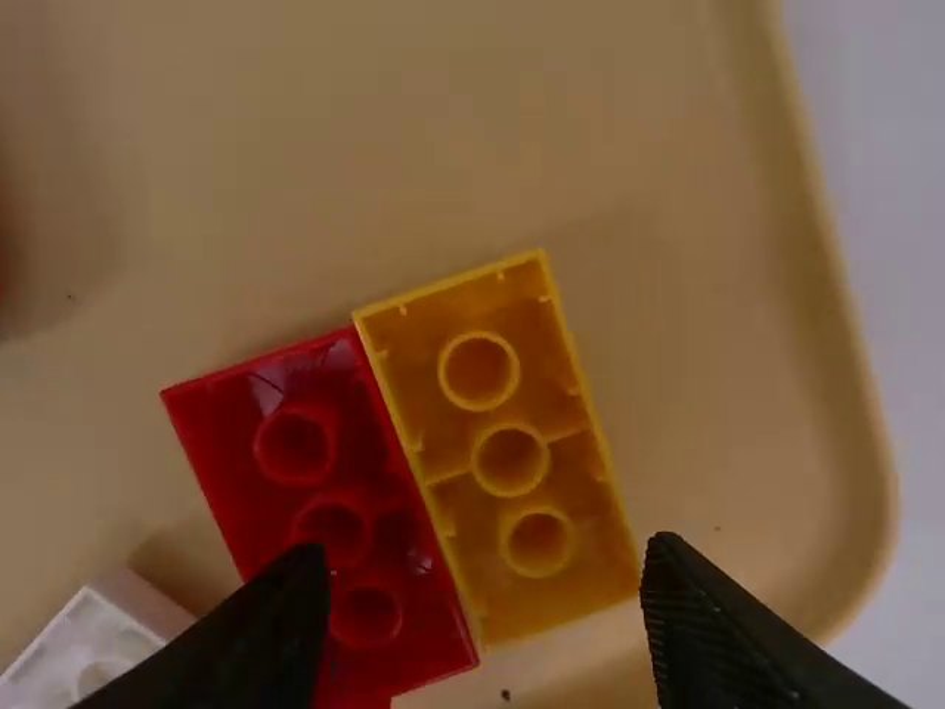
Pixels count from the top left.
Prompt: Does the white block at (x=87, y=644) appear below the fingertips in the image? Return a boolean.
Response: true

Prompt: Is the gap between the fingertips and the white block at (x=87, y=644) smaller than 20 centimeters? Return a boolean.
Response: true

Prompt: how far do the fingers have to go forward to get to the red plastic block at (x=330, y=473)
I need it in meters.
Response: 0.009 meters

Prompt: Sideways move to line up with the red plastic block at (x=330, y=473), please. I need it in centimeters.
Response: 2.7 centimeters left

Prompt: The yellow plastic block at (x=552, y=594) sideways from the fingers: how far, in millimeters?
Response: 12 millimeters right

